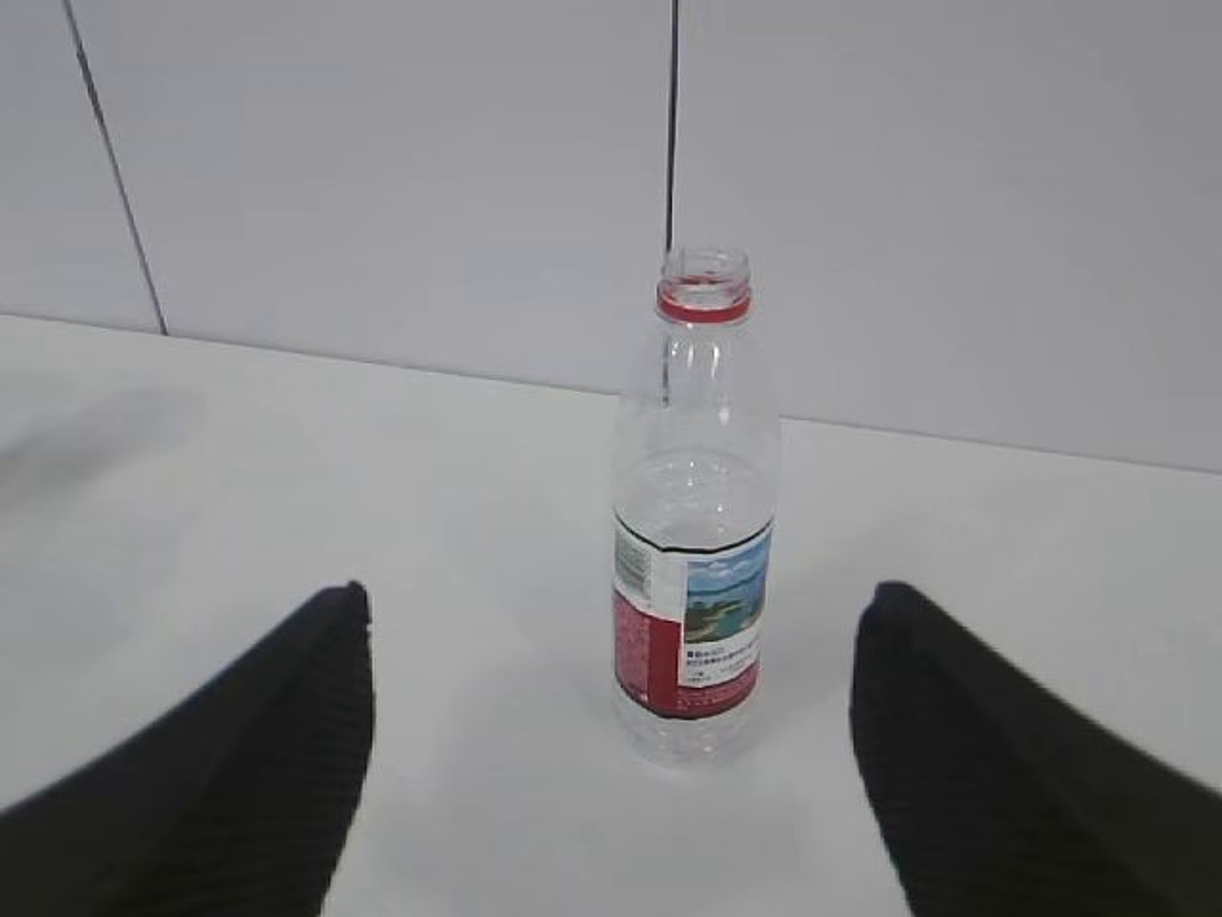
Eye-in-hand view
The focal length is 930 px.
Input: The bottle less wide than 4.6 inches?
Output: Yes.
